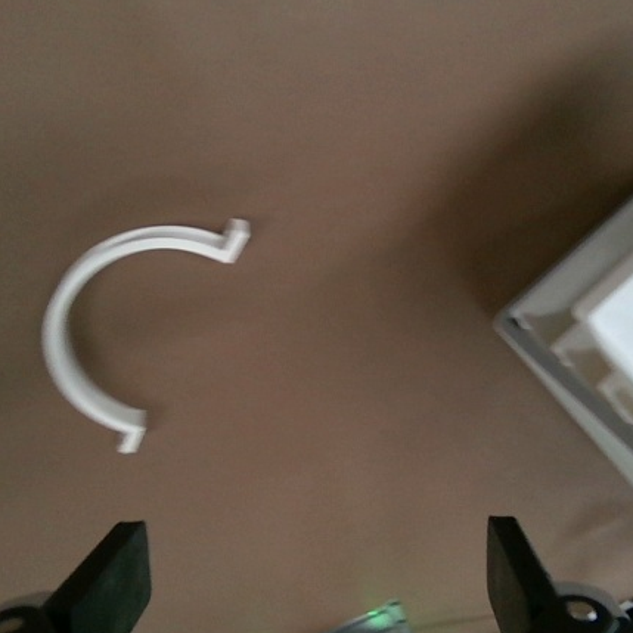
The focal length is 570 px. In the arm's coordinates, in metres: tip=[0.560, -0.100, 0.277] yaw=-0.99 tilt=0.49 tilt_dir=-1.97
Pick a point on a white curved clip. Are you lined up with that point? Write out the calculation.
White curved clip: at (220, 247)
Spot straight below the gripper: (227, 227)
Offset right in the image ≈ -0.007 m
Offset up in the image ≈ -0.011 m
Image right, in the arm's axes = (cos(yaw), sin(yaw)) = (cos(-0.99), sin(-0.99)) = (0.549, -0.836)
Image up, in the arm's axes = (-sin(yaw), cos(yaw)) = (0.836, 0.549)
Move = offset right · image right + offset up · image up = -0.007 · (0.549, -0.836) + (-0.011) · (0.836, 0.549) = (-0.013, 0.000) m
Target = tip + move = (0.560, -0.100) + (-0.013, 0.000) = (0.547, -0.100) m
Length of the move = √((-0.013)² + 0.000²) = 0.013 m
Lined up (within 0.02 m)? 0.013 < 0.02, so yes
